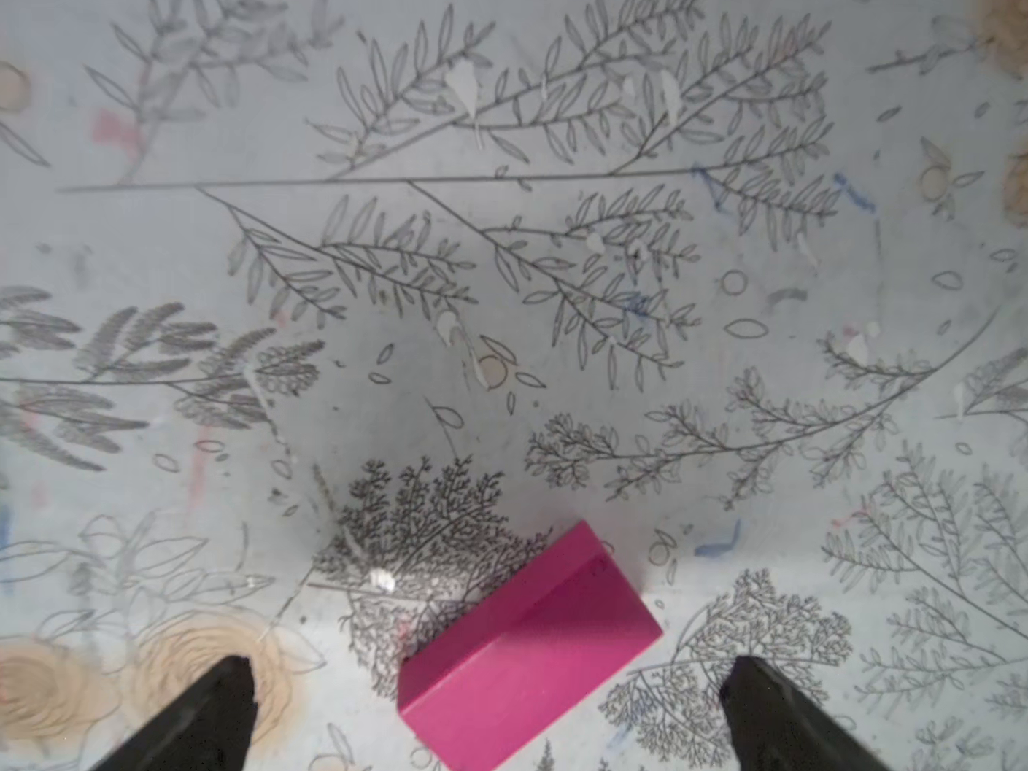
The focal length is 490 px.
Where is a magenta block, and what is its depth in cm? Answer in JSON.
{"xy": [563, 624], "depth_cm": 11.5}
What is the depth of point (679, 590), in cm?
13.3
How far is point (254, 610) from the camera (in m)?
0.119
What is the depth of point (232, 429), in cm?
11.0
